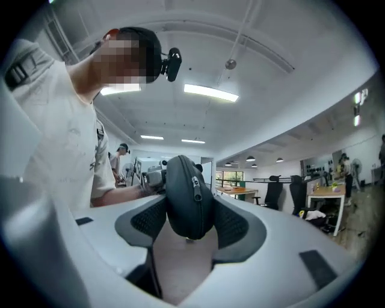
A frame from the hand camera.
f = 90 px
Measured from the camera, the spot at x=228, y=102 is 290.4 centimetres away.
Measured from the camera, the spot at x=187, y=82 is 232.8 centimetres away.
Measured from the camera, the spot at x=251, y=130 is 280.6 centimetres away.
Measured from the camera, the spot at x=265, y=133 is 216.9 centimetres away.
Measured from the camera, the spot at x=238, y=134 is 362.5 centimetres away.
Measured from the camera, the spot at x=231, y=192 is 216.7 centimetres away.
